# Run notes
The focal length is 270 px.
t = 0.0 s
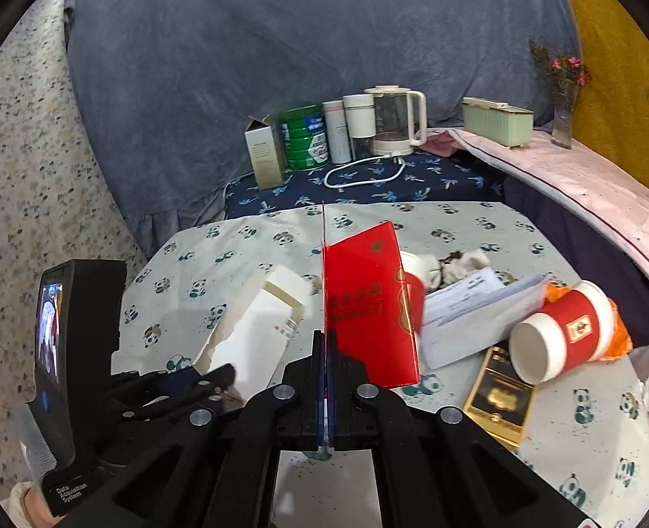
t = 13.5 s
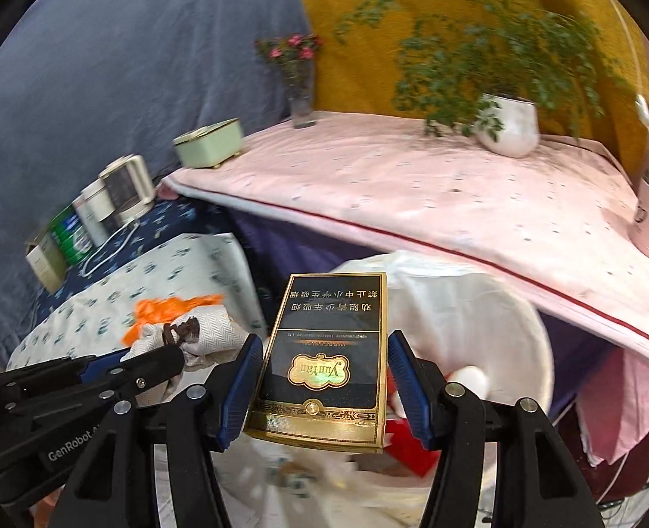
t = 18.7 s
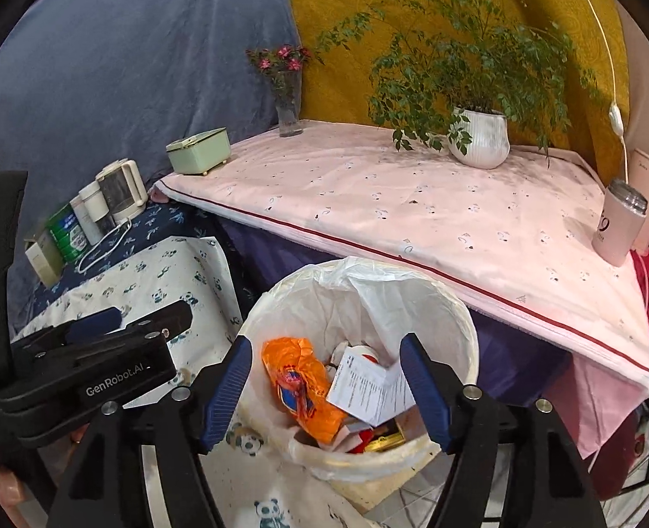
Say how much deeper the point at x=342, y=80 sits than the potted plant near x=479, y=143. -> The extra depth of the point at x=342, y=80 over the potted plant near x=479, y=143 is 15.4 in.
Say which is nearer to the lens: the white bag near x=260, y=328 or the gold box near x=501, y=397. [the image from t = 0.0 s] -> Of the white bag near x=260, y=328 and the gold box near x=501, y=397, the one in front from the camera's view is the gold box.
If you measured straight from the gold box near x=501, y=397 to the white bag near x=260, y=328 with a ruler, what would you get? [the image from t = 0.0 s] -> The Euclidean distance from the gold box near x=501, y=397 to the white bag near x=260, y=328 measures 8.3 in.
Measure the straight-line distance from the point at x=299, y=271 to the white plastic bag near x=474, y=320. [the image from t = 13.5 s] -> A string stretched from the point at x=299, y=271 to the white plastic bag near x=474, y=320 would measure 21.9 in.
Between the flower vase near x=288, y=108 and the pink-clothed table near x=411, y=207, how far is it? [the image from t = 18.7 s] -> The Euclidean distance from the pink-clothed table near x=411, y=207 to the flower vase near x=288, y=108 measures 32.5 in.
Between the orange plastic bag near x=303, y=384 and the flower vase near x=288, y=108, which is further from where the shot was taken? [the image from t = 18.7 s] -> Of the pair the flower vase near x=288, y=108 and the orange plastic bag near x=303, y=384, the one farther out is the flower vase.
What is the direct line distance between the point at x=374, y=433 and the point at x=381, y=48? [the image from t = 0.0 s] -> The Euclidean distance from the point at x=374, y=433 to the point at x=381, y=48 measures 35.8 in.
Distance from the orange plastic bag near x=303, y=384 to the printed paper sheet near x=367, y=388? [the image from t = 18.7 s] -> The 3D distance between the printed paper sheet near x=367, y=388 and the orange plastic bag near x=303, y=384 comes to 3.4 in.
